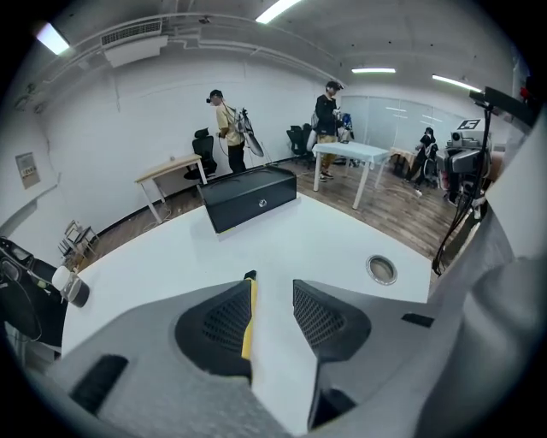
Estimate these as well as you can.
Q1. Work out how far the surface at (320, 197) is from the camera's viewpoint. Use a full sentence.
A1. The z-distance from the camera to the surface at (320, 197) is 1.84m.

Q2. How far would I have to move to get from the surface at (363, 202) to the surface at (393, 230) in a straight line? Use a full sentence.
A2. A straight line from the surface at (363, 202) to the surface at (393, 230) would be 0.62m long.

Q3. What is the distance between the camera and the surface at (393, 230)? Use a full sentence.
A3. The surface at (393, 230) is at a depth of 1.20m.

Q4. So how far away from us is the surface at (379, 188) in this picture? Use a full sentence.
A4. Seen from the camera, the surface at (379, 188) lies at a depth of 2.03m.

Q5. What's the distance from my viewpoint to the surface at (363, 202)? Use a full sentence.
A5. The surface at (363, 202) is at a depth of 1.69m.

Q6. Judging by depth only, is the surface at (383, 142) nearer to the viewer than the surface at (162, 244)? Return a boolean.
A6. False

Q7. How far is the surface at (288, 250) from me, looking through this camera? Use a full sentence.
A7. Judging by eye, the surface at (288, 250) is 0.25m from the camera.

